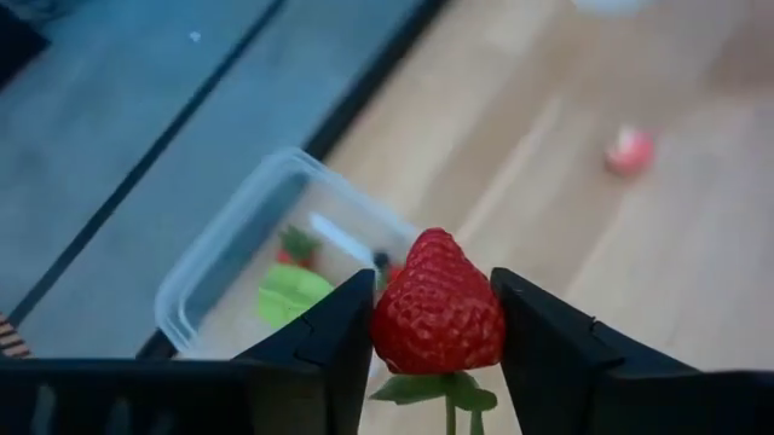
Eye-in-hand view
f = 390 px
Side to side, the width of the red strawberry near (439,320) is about 27 mm.
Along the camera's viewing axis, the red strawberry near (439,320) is 83 mm out.
